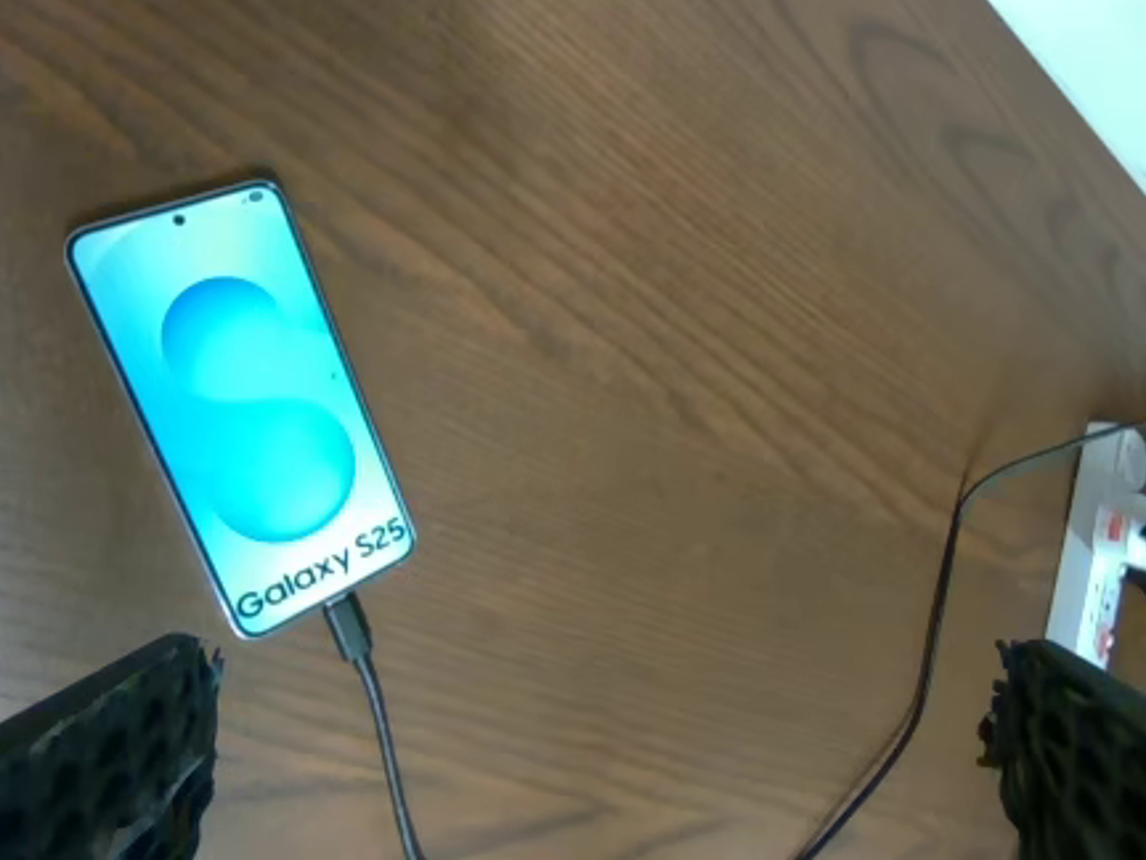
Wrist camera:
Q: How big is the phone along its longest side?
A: 144 mm
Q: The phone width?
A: 67 mm
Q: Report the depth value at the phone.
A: 280 mm
